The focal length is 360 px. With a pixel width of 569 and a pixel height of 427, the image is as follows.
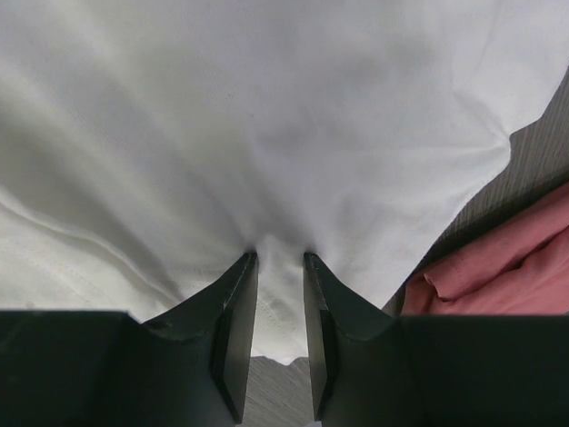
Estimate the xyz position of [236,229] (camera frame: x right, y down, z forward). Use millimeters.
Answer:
(-18, 6, 136)

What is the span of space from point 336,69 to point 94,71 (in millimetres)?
69

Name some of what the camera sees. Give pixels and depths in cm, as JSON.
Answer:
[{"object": "cloth", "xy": [264, 115], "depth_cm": 11.2}]

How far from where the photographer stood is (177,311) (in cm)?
8.2

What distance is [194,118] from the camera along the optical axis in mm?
106

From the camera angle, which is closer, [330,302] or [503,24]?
[330,302]

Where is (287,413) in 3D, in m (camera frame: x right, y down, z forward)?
(0.003, 0.169, 0.298)

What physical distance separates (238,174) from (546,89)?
0.445 ft

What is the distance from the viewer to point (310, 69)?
0.356 feet

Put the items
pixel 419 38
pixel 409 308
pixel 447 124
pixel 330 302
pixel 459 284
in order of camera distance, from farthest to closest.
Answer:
pixel 409 308
pixel 459 284
pixel 447 124
pixel 419 38
pixel 330 302

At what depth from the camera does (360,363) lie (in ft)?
0.17

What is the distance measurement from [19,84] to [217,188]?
0.06 metres

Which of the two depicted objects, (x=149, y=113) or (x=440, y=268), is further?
(x=440, y=268)

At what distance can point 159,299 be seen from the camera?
14.2 cm

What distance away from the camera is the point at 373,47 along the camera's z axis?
111mm

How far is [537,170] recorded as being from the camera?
20.6 centimetres

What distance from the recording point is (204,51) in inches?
3.76

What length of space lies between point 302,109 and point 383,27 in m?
0.03
